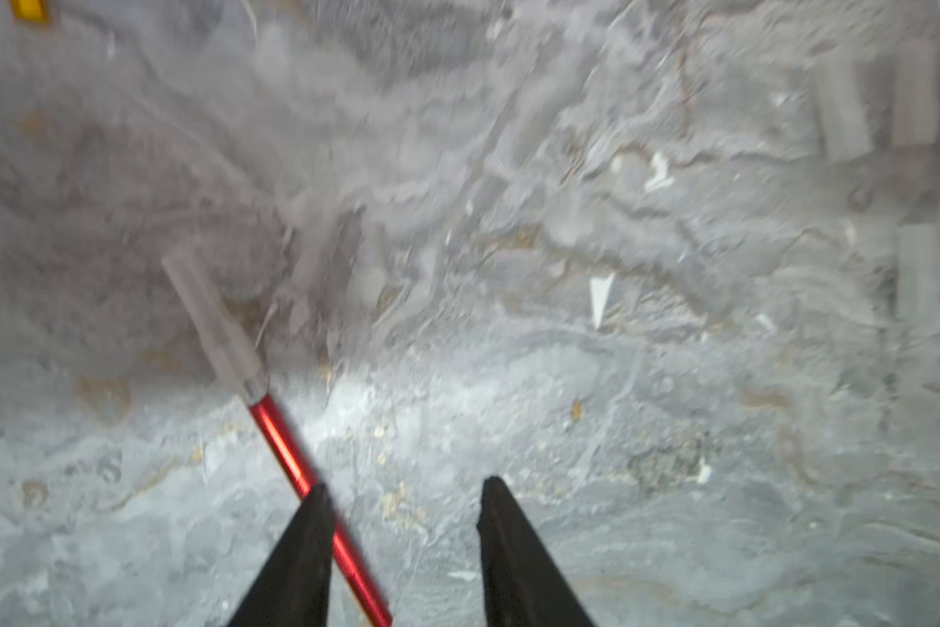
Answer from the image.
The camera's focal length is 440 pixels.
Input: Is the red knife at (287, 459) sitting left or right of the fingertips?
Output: left
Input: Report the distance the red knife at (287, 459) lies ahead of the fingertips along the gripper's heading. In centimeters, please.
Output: 3.6cm
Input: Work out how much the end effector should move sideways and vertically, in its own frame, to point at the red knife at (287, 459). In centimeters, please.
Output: left: 3.9cm; down: 3.2cm
